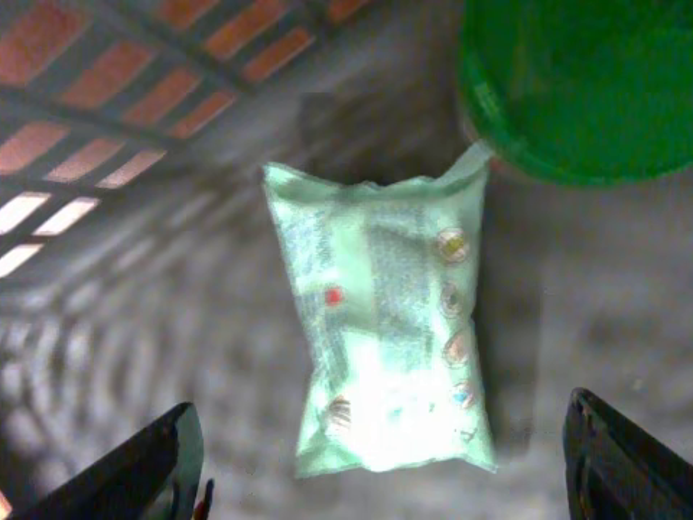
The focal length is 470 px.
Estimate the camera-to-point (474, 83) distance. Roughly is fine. 9cm
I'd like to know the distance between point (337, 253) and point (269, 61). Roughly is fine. 7cm
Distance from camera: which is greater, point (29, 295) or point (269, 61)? point (29, 295)
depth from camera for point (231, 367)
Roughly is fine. 22cm
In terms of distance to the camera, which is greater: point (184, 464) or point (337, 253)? point (337, 253)
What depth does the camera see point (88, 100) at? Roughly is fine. 13cm
